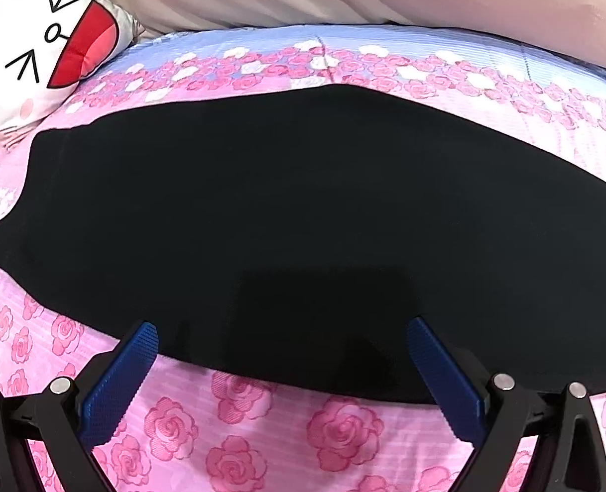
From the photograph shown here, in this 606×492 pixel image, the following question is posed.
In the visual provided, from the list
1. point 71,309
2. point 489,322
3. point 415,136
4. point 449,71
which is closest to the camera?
point 489,322

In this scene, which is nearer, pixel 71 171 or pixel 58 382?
pixel 58 382

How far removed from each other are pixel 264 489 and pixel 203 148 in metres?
0.232

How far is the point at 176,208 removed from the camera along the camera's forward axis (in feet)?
0.652

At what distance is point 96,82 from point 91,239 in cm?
41.8

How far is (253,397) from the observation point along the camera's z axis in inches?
5.54

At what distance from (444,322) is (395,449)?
0.229ft

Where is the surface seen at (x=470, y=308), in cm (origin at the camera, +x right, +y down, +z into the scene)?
(9.2, 3.5, 14.8)

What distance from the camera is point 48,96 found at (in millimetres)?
356

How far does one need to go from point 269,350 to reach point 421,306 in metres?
0.082

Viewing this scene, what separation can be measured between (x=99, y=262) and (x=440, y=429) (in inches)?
9.28

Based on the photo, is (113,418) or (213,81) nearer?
(113,418)

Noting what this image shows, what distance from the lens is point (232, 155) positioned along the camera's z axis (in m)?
0.217

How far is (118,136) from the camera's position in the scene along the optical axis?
0.245 metres

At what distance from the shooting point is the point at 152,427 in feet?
0.431

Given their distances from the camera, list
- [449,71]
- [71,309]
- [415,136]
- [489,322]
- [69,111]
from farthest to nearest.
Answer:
1. [69,111]
2. [449,71]
3. [415,136]
4. [71,309]
5. [489,322]

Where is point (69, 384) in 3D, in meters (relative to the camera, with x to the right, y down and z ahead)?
(-0.063, 0.040, 0.060)

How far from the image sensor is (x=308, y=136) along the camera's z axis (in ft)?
0.721

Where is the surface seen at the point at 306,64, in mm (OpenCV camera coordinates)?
(8, -216, 320)

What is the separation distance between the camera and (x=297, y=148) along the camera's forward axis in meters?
0.215

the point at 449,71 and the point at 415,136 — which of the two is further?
the point at 449,71

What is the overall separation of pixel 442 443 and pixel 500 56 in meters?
0.467

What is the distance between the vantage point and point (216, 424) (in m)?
0.133
